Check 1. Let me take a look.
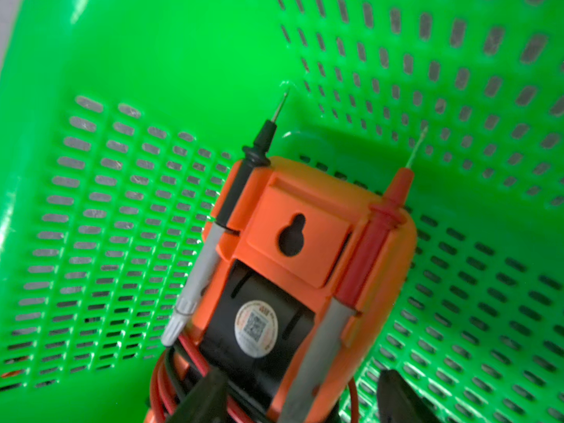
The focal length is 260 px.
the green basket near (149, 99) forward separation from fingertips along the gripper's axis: 5 cm
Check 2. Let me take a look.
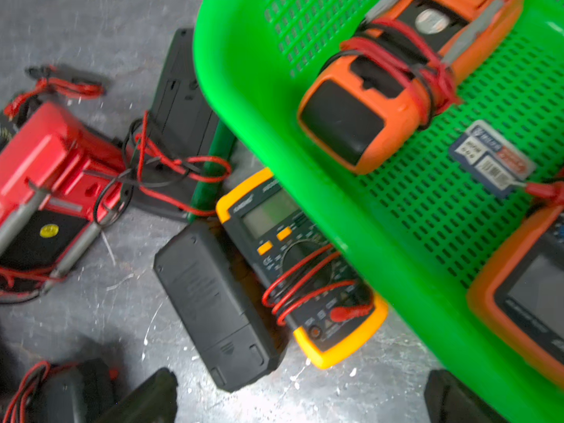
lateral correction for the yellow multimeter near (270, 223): left: 3 cm
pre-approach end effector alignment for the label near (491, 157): right: 14 cm; up: 5 cm
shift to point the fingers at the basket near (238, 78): left: 4 cm; up: 9 cm
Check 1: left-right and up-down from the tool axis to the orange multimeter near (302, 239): left: 0 cm; up: 4 cm
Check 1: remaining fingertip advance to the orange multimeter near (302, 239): 2 cm
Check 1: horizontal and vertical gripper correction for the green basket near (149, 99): left: 6 cm; up: 9 cm
